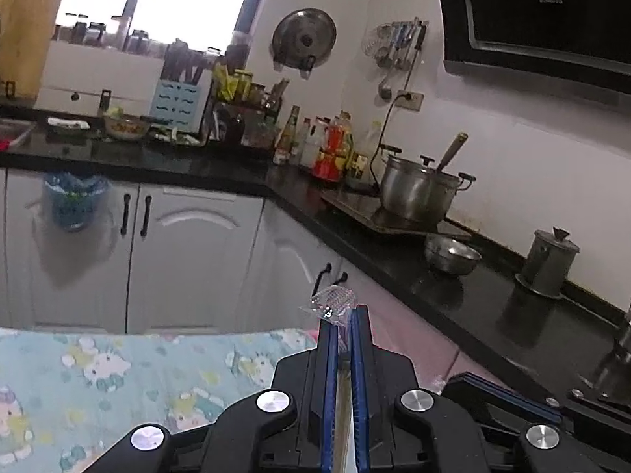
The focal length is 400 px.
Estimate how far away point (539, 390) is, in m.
0.51
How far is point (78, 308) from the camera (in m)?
1.05
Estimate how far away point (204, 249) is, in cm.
122.3
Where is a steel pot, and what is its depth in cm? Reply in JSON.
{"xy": [415, 192], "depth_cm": 109.4}
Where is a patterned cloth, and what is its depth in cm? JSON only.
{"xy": [47, 391], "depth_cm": 41.5}
